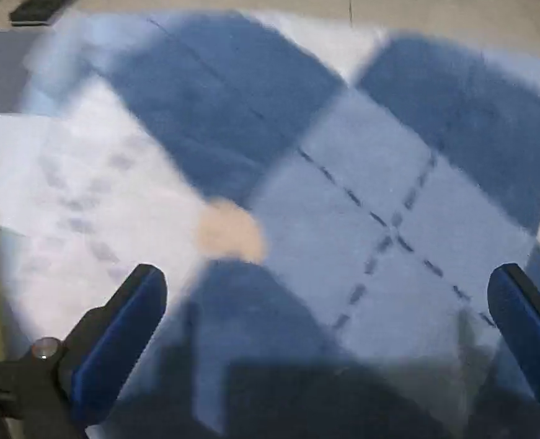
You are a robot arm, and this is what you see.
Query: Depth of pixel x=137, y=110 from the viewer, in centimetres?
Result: That's 19 cm.
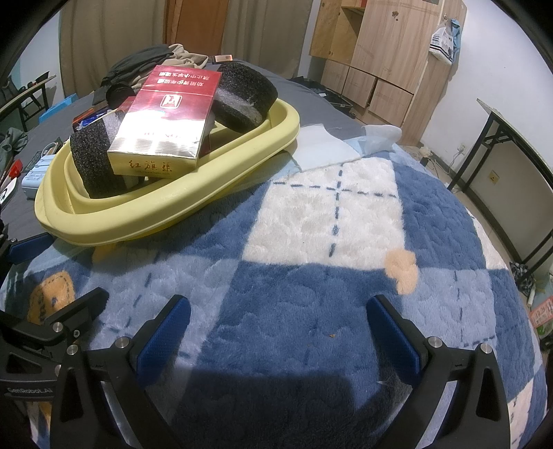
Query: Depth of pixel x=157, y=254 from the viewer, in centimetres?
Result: That's 14 cm.
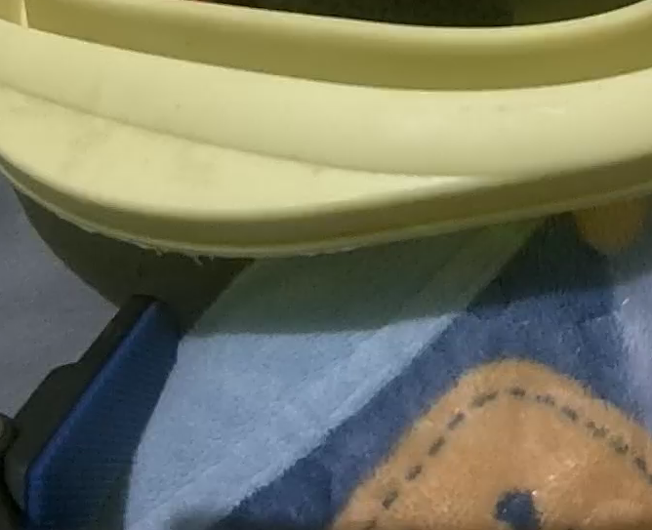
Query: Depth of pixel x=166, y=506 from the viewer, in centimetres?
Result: That's 10 cm.
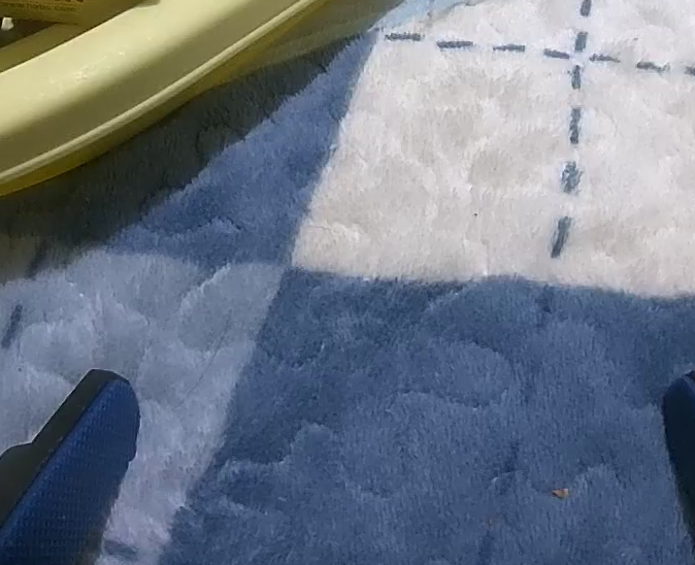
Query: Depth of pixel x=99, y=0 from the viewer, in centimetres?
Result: That's 13 cm.
